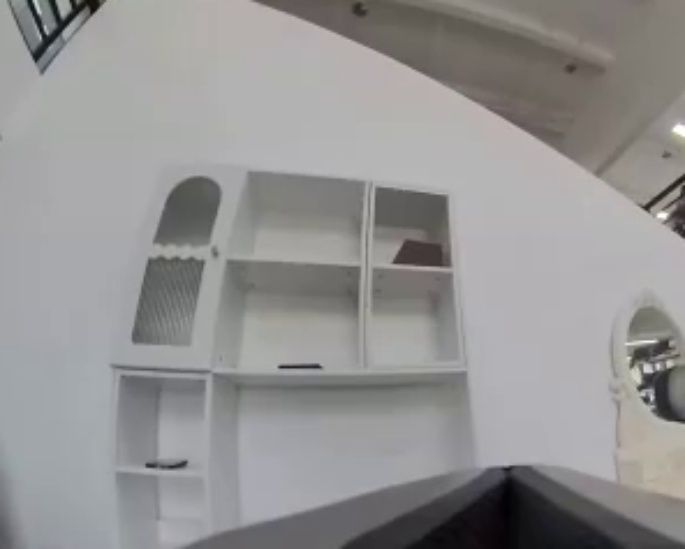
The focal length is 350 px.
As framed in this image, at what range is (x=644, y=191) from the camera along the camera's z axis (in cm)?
554.2

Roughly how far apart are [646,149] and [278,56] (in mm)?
6610

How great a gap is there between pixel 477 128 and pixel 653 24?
5.093 meters

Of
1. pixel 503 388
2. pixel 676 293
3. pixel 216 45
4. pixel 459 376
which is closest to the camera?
pixel 459 376

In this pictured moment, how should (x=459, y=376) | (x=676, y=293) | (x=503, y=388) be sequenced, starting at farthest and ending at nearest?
(x=676, y=293)
(x=503, y=388)
(x=459, y=376)

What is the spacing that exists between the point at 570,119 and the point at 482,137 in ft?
17.657

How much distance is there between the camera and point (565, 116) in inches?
205.61

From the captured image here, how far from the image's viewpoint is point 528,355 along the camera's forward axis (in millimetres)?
1183

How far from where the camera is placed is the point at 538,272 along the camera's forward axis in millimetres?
1344

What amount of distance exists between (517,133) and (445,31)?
12.131ft

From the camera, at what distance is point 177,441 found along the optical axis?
105.1 cm

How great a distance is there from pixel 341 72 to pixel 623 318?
1.878m

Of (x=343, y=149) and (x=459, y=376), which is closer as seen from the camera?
(x=459, y=376)

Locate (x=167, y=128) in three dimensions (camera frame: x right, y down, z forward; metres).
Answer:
(-0.789, -0.628, 1.548)

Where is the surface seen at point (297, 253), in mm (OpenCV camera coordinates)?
(-165, -76, 1338)

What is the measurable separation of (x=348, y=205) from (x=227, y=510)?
1039 millimetres

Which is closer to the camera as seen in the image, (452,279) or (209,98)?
(452,279)

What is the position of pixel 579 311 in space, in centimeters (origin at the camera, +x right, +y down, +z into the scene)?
(102.0, 15.3, 127.5)

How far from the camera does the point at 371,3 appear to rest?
408.1cm

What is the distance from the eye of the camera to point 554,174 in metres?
1.608

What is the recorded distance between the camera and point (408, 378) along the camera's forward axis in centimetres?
102.3

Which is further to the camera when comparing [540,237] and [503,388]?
[540,237]

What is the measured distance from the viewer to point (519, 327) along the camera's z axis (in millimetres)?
1231
